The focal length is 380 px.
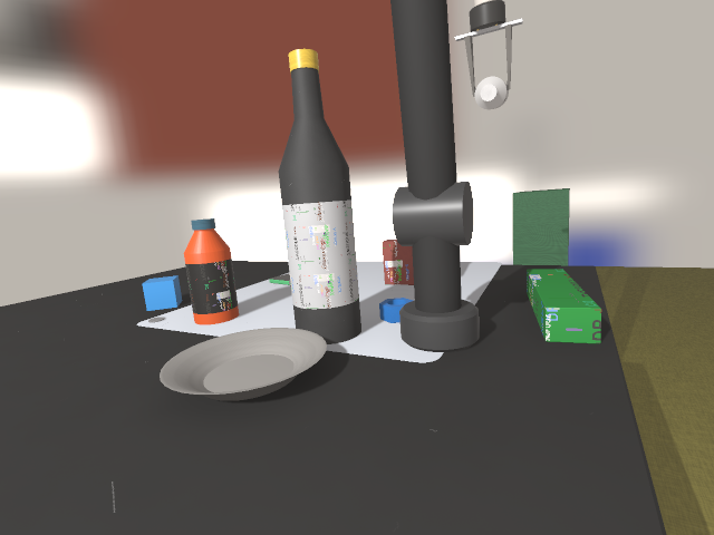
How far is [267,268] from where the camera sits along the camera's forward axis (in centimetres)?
95.2

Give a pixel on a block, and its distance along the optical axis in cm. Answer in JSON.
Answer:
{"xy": [162, 293], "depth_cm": 61.3}

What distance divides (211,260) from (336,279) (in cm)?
19.9

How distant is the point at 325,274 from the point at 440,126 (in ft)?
0.587

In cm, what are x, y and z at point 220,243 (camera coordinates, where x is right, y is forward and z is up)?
(-18.4, 51.2, 3.2)

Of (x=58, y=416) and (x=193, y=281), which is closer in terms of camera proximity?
(x=58, y=416)

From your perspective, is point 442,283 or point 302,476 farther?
point 442,283

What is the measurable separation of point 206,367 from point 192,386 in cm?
4.3

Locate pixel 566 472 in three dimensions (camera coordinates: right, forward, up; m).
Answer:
(0.110, 0.200, -0.108)

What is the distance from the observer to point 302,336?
38.6 centimetres

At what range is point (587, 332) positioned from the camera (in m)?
0.355

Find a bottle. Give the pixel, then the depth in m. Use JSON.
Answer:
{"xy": [210, 275], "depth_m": 0.500}

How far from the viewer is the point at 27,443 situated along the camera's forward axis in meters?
0.266

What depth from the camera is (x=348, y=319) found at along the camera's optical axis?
41.1 centimetres

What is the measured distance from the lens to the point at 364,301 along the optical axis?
22.30 inches

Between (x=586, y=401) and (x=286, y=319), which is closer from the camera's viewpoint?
(x=586, y=401)

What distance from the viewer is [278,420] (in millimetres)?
269

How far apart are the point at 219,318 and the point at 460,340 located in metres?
0.322

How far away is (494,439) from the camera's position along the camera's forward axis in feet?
0.756
